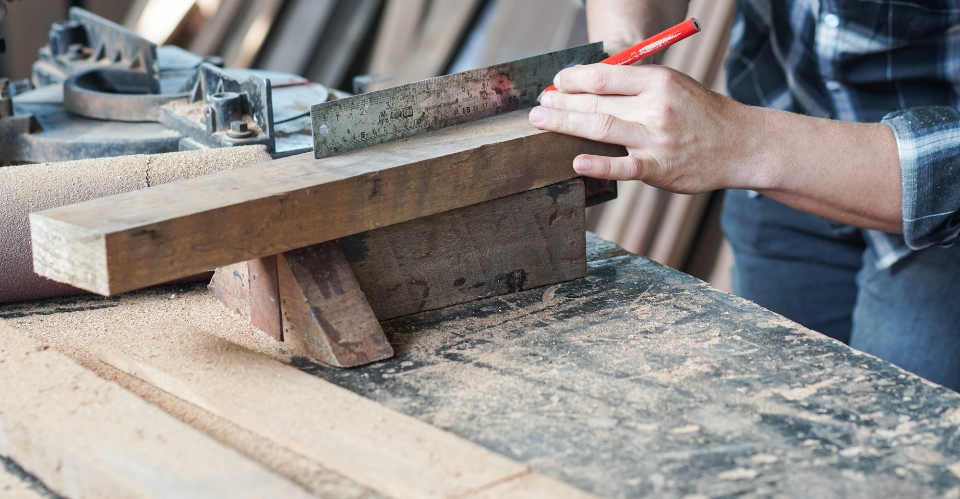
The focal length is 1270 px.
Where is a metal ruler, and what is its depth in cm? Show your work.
Location: (437, 103)
Opposite edges: (313, 134), (604, 54)
Size in the image = √((604 − 313)² + (134 − 54)²) = 302 px
Real size ≈ 21.8 cm
Depth = focal length × real size ÷ size in the image = 1270 × 21.8 ÷ 302 = 91.7 cm
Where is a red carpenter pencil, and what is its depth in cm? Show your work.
Location: (651, 44)
Opposite edges: (543, 90), (699, 23)
Size in the image = √((699 − 543)² + (90 − 23)²) = 170 px
Real size ≈ 13.0 cm
Depth = focal length × real size ÷ size in the image = 1270 × 13.0 ÷ 170 = 97.1 cm
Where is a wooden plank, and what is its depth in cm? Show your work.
Location: (294, 201)
Opposite edges: (34, 259), (620, 149)
Size in the image = √((620 − 34)² + (259 − 149)²) = 596 px
Real size ≈ 38.1 cm
Depth = focal length × real size ÷ size in the image = 1270 × 38.1 ÷ 596 = 81.2 cm
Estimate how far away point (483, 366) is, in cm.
83.3
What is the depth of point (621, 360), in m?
0.839
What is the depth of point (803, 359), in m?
0.845
